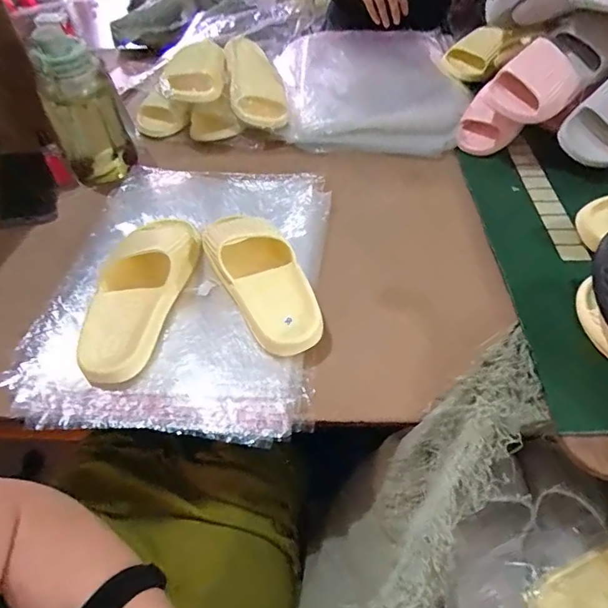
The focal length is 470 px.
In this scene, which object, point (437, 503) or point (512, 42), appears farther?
point (512, 42)

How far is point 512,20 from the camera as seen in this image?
0.807 m

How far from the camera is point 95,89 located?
0.702 meters

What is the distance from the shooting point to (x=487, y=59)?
935mm

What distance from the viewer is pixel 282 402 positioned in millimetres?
507

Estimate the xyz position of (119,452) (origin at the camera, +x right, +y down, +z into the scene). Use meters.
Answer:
(-0.255, 0.206, 0.657)

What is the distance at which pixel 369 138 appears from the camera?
81.8 centimetres

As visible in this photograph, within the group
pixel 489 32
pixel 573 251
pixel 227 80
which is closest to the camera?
pixel 573 251

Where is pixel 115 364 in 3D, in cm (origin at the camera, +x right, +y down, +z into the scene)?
(-20.9, 6.7, 52.4)

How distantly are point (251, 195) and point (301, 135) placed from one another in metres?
0.168

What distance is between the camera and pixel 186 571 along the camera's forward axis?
54.0 cm

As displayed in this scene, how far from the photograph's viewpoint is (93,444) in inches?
26.16

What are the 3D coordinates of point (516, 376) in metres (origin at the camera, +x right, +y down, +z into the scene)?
(0.231, 0.079, 0.516)

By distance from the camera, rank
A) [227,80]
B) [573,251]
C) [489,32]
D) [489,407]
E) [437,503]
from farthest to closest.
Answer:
[489,32] → [227,80] → [573,251] → [489,407] → [437,503]

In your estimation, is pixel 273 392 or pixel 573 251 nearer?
pixel 273 392

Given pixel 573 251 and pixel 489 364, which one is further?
pixel 573 251

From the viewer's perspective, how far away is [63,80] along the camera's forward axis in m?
0.670

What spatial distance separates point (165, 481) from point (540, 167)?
73.1 cm

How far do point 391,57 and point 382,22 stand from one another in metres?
0.120

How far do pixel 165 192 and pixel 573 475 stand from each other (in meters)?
0.679

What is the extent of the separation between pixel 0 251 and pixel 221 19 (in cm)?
63.4

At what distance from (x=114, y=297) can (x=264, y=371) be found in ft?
0.724

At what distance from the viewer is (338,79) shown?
36.19 inches
